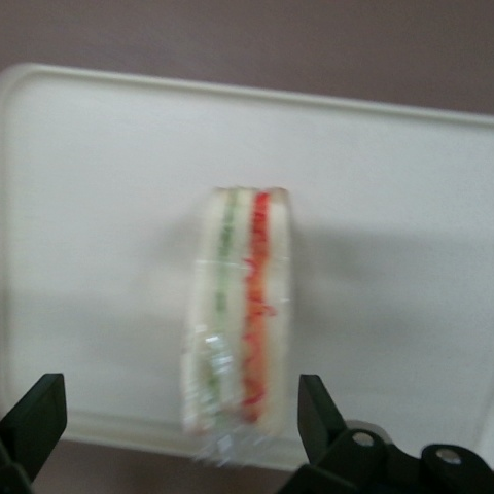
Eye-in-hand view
<question>how far till the fingertips are even with the sandwich at column 237, row 309
No need to be exact. Say it as you would aloud.</question>
<answer>Four centimetres</answer>
<question>wrist view, fingers at the sandwich at column 237, row 309, up or down?</question>
<answer>Up</answer>
